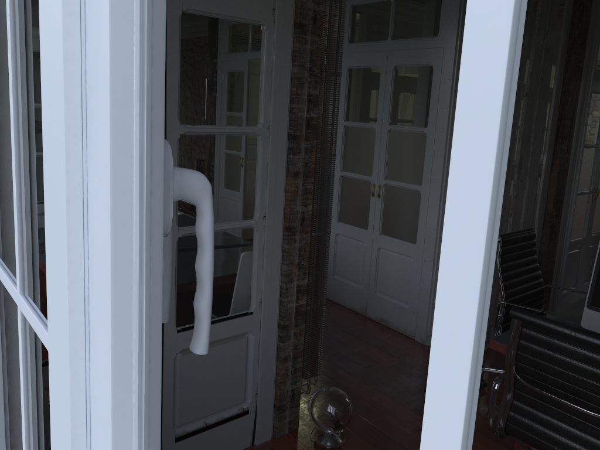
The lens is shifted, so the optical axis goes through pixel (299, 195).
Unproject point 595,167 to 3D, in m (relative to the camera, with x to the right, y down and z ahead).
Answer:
(2.63, -0.26, 4.62)

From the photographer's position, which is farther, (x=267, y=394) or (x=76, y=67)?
(x=267, y=394)

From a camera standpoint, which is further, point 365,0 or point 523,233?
point 365,0

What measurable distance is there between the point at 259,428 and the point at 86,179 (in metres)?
2.53

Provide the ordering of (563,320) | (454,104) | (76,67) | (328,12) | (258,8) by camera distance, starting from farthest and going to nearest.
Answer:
(454,104) → (563,320) → (328,12) → (258,8) → (76,67)

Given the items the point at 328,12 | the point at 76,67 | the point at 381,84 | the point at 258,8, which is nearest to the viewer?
the point at 76,67

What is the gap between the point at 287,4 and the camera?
2.33 meters

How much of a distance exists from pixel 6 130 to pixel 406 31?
333cm

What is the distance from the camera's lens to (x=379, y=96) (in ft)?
13.5

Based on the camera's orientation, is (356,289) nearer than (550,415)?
No

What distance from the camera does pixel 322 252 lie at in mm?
2670

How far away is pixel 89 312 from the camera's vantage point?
43cm

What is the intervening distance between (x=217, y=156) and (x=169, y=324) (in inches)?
29.7

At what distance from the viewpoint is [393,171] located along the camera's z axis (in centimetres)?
407

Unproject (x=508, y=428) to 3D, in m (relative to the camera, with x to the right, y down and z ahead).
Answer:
(0.85, 0.94, 2.11)

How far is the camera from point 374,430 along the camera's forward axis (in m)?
2.83

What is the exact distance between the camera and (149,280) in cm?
40

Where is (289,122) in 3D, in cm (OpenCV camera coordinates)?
(-5, -35, 246)

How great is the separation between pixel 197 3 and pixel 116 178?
73.5 inches

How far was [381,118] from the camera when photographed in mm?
4107

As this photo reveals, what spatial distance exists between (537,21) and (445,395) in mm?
3972

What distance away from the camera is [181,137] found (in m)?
2.14

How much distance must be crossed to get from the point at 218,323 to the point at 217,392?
356mm
